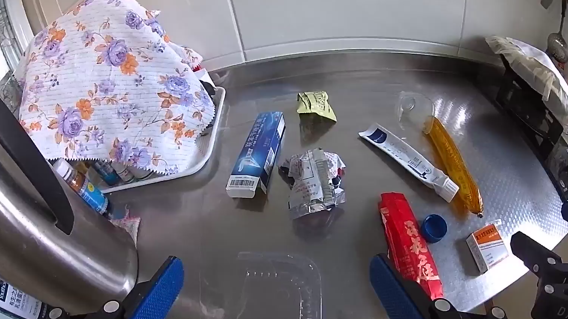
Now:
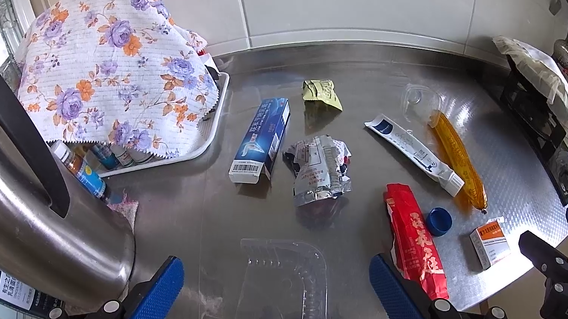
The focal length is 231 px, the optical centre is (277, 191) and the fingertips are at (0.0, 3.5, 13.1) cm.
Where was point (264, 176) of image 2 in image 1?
[260, 190]
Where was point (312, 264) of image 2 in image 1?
[308, 275]
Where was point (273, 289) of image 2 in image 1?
[271, 300]
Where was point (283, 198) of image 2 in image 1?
[280, 211]
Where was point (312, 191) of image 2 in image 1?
[306, 204]
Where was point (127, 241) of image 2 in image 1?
[130, 255]
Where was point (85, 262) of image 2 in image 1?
[89, 275]
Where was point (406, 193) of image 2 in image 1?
[400, 202]
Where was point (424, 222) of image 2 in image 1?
[419, 230]
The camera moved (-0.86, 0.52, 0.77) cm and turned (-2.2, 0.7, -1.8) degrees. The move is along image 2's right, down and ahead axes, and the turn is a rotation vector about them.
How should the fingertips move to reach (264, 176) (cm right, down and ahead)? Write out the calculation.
Match in image 1: (260, 190)
Lens distortion: small
Without the rotation = (260, 190) rotated by (2.2, -0.7, 1.8) degrees = (257, 181)
Parallax in x = 257 - 264 = -7 px, too small to triangulate
Estimated depth ≈ 29.0 cm
Right of the camera = (x - centre x) · depth / focal length = (264 - 277) · 29.0 / 231 = -1.6 cm
Down from the camera = (y - centre y) · depth / focal length = (176 - 191) · 29.0 / 231 = -1.9 cm
Offset = (right, down, depth) - fingertips = (-1.6, -1.9, 29.0) - (0.0, 3.5, 13.1) = (-1.6, -5.4, 15.9) cm
Is that point where the fingertips would close? no
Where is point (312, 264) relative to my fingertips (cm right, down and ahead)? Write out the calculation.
Match in image 1: (308, 275)
Lens distortion: small
Without the rotation = (308, 275) rotated by (2.2, -0.7, 1.8) degrees = (302, 266)
Parallax in x = 302 - 312 = -10 px
Pixels from centre = 302 - 277 = 25 px
Depth = (focal length · move right - pixels from centre · move ahead) / parallax = (231 · (-0.86) - 25 · 0.77) / (-10) = (-198.66 - 19.25) / (-10) = -217.91 / (-10) = 21.8 cm
Right of the camera ≈ 3.5 cm
Down from the camera ≈ 7.2 cm
Offset = (right, down, depth) - fingertips = (3.5, 7.2, 21.8) - (0.0, 3.5, 13.1) = (3.5, 3.7, 8.7) cm
Is that point where the fingertips would close? no
